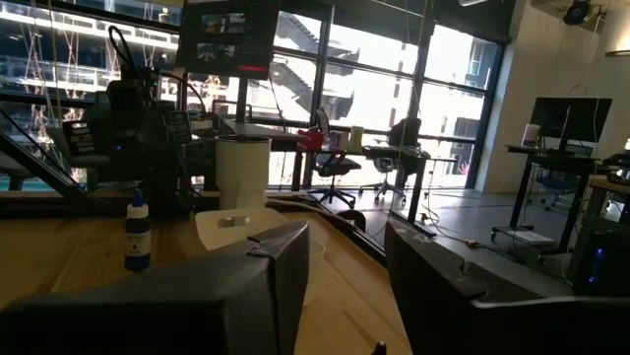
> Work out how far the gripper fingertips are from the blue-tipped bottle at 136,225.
About 0.444 m.
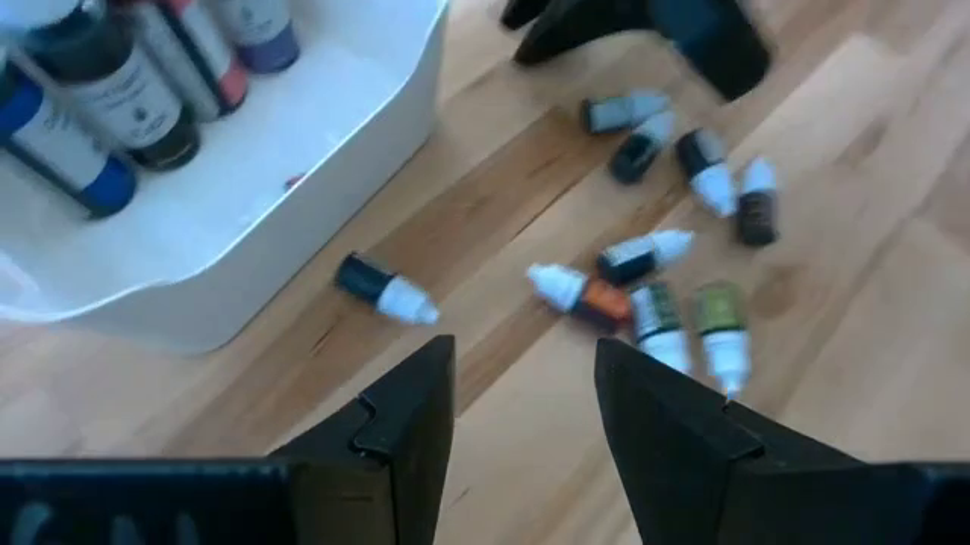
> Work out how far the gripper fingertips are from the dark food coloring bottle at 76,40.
About 0.204 m.
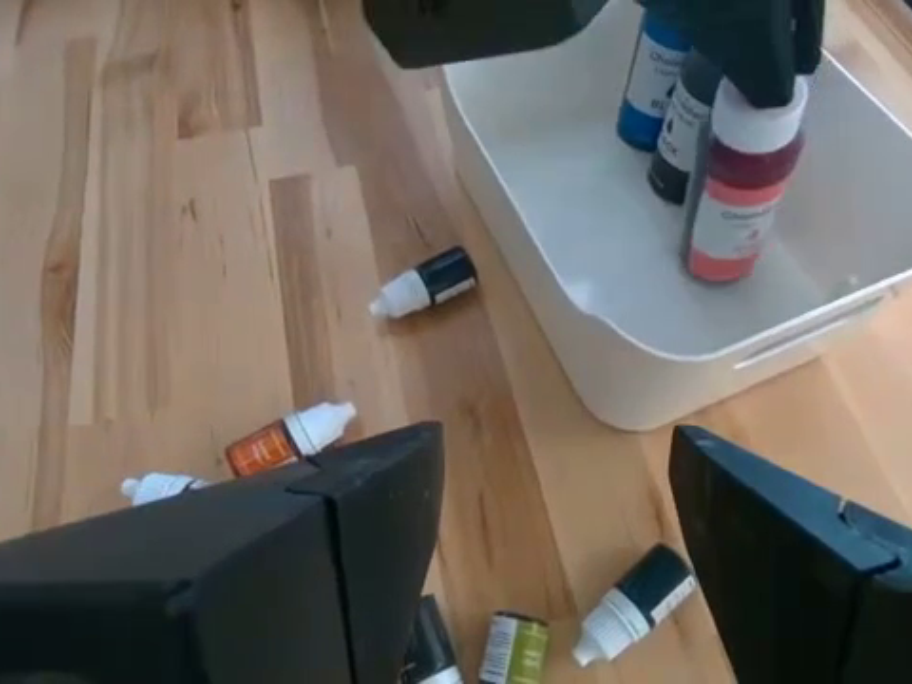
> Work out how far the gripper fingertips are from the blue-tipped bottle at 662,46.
About 0.226 m.
